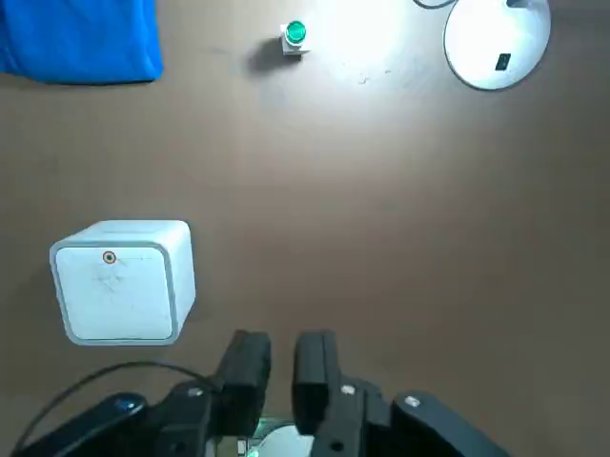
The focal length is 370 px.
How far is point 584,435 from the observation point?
0.721 metres

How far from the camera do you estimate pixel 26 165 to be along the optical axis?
1.733 ft

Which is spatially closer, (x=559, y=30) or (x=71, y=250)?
(x=71, y=250)

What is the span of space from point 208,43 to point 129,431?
1.677ft

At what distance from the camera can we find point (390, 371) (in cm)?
65.7

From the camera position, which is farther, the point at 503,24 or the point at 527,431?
the point at 527,431

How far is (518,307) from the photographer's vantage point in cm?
62.6

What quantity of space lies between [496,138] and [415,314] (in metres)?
0.306

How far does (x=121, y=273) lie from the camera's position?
45.9 cm

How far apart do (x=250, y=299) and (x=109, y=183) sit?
277 mm

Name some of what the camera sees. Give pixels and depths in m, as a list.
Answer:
- worktop (381, 285): 0.605 m
- blue cloth (80, 38): 0.457 m
- green button (296, 34): 0.420 m

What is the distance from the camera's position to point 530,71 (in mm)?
513

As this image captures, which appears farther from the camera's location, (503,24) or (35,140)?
(35,140)

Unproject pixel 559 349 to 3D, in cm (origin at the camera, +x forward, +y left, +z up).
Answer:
(65.7, -45.3, -21.2)

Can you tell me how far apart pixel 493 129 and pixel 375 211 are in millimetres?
208

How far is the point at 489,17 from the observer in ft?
1.574

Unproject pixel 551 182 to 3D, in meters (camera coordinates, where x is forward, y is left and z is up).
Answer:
(0.563, -0.375, 0.077)

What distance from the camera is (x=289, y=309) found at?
2.009 ft
